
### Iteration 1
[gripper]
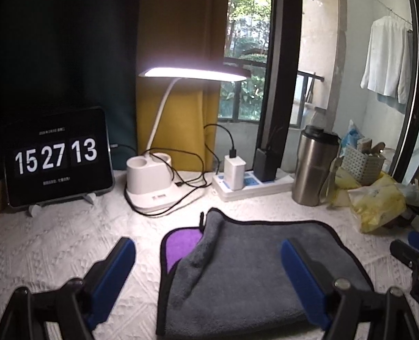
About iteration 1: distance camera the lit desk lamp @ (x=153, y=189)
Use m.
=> 0.407 m

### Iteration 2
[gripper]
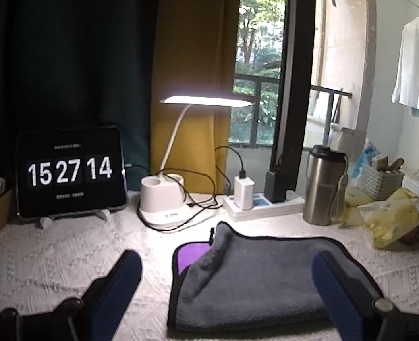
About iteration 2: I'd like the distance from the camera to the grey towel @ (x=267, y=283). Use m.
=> 0.315 m
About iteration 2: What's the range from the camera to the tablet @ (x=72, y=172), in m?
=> 0.458 m
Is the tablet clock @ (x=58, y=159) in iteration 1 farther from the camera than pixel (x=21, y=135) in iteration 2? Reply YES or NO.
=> NO
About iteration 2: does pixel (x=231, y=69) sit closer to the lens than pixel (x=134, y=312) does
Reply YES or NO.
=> NO
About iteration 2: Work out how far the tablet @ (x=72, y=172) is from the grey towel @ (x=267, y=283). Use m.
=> 0.424 m
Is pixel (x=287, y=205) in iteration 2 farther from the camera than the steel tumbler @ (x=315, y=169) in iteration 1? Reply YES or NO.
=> YES
